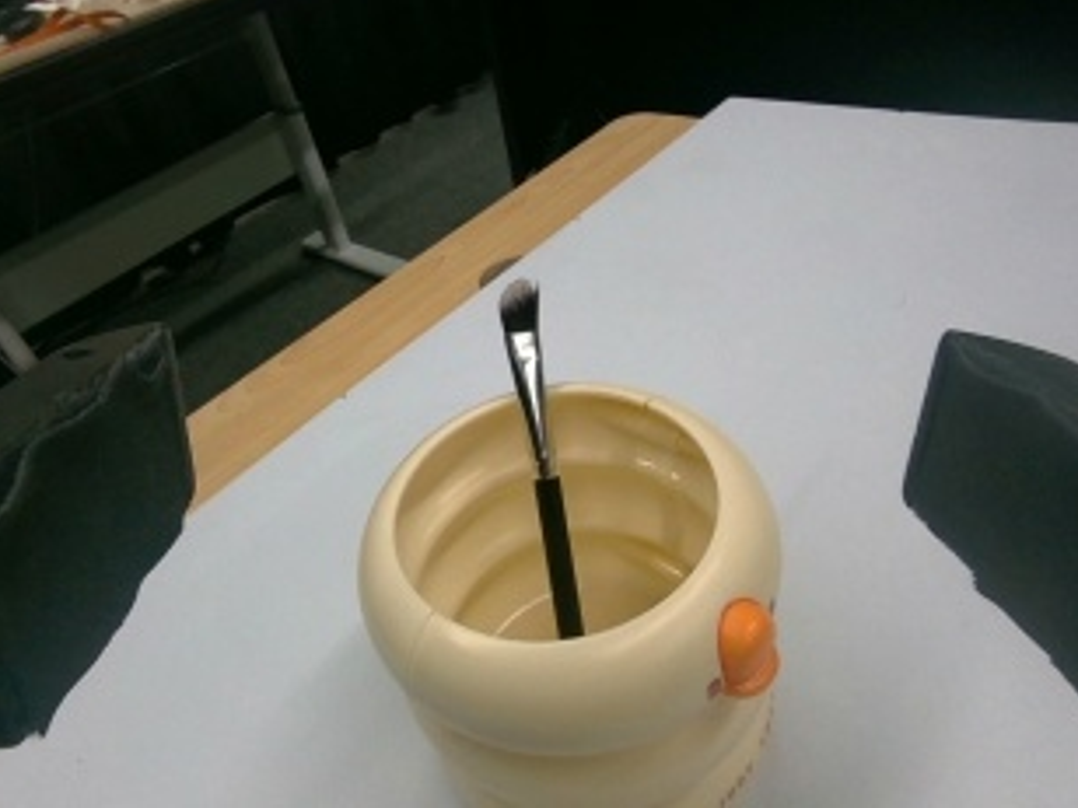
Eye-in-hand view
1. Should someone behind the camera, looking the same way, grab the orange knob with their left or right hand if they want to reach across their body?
left
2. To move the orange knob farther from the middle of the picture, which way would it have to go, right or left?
right
